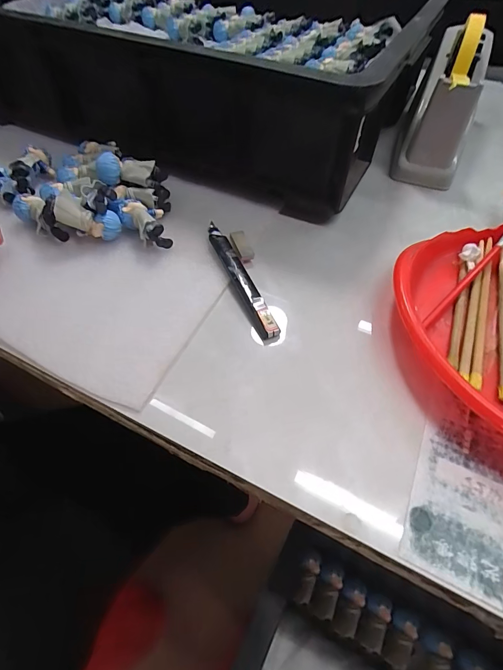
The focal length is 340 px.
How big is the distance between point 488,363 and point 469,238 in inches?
5.31

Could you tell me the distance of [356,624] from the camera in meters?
0.35

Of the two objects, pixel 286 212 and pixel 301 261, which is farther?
pixel 286 212

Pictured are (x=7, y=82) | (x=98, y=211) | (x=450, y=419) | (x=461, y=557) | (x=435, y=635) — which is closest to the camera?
(x=461, y=557)

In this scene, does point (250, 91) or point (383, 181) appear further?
point (383, 181)

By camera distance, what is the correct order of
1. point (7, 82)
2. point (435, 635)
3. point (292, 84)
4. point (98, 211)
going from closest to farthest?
point (292, 84)
point (98, 211)
point (435, 635)
point (7, 82)

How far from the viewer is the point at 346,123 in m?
0.28

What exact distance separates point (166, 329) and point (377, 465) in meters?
0.18

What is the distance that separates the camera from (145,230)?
0.31 metres

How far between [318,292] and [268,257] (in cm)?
6.4

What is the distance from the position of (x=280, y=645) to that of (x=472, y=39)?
0.65 metres

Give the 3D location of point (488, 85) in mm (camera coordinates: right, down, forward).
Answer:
(417, -439, 604)

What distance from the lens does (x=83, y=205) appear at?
0.32 m

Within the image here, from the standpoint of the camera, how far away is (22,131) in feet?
1.52

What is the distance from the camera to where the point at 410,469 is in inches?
8.52

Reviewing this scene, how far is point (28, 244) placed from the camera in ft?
1.08

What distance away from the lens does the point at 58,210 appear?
0.30m

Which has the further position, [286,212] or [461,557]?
[286,212]

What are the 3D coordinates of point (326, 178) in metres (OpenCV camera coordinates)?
(0.073, -0.153, 0.335)

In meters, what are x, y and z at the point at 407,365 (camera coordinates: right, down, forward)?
(0.118, 0.023, 0.260)

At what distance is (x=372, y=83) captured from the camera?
0.26m

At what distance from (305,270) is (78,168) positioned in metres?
0.26

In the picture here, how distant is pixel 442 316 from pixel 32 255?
0.36 meters
